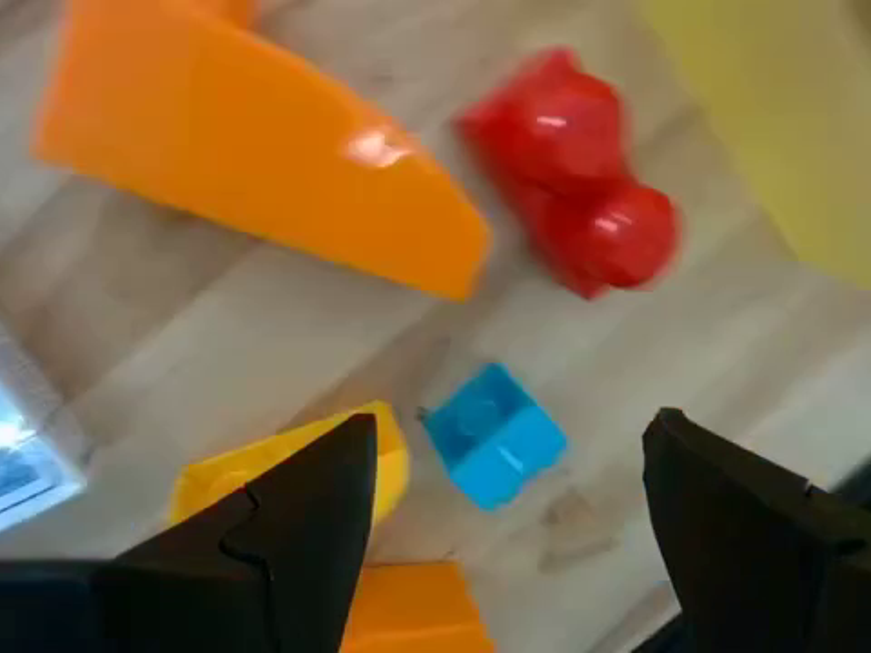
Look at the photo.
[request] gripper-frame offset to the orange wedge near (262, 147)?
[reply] Left by 5.0 cm, then up by 5.0 cm, then forward by 3.1 cm
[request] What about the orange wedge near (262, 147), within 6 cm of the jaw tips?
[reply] Nope
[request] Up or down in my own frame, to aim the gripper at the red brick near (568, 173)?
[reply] Up
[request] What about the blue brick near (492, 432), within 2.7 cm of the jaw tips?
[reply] Nope
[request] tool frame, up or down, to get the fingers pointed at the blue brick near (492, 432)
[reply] Down
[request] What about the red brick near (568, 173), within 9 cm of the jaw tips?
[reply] Yep
